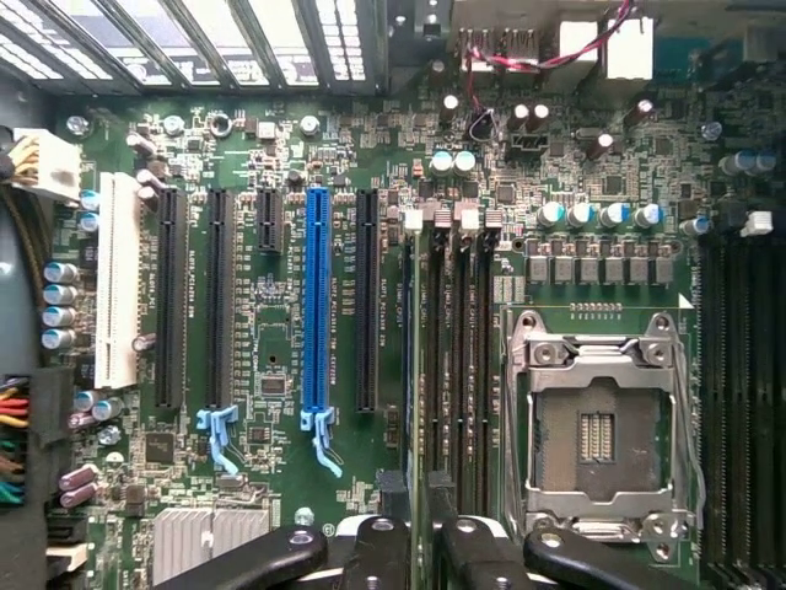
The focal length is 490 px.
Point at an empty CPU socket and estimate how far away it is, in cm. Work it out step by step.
Position in the image: (597, 429)
Edge pixels: (526, 427), (675, 423)
Size in pixels = √((675 − 526)² + (427 − 423)²) = 149 px
Physical size ≈ 6.3 cm
Depth = focal length × physical size ÷ size in pixels = 490 × 6.3 ÷ 149 = 20.7 cm
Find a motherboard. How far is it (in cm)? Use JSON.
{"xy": [283, 160], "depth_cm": 20.6}
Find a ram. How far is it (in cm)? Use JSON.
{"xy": [408, 370], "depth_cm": 20.1}
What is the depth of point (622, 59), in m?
0.176
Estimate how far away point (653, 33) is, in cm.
18.7
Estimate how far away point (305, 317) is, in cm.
19.5
